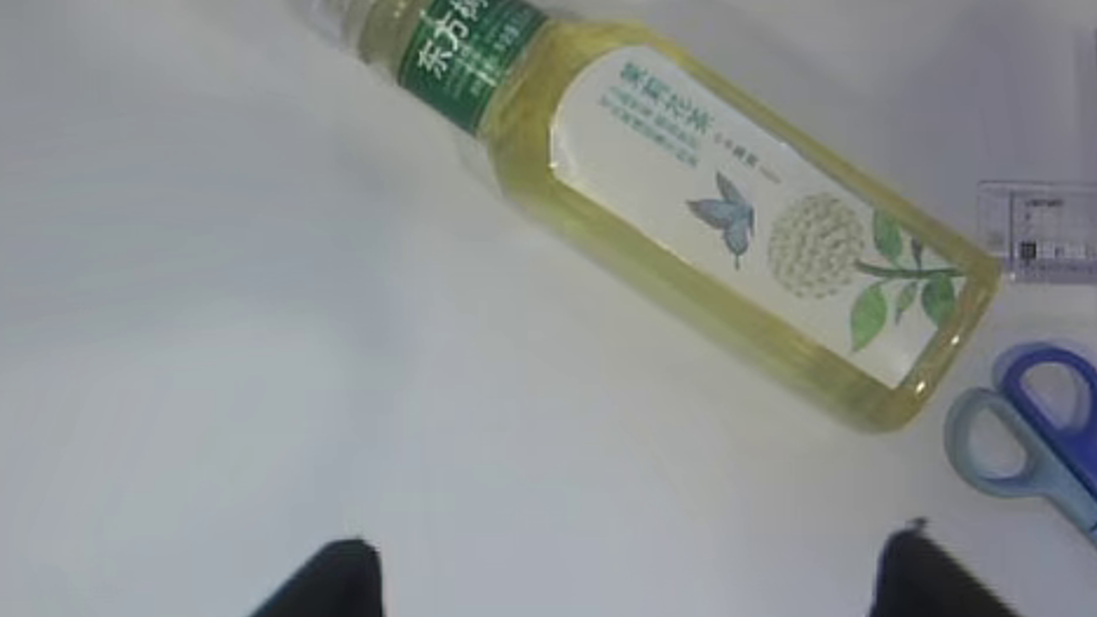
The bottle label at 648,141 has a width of 0.041m.
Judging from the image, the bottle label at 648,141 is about 0.119m long.
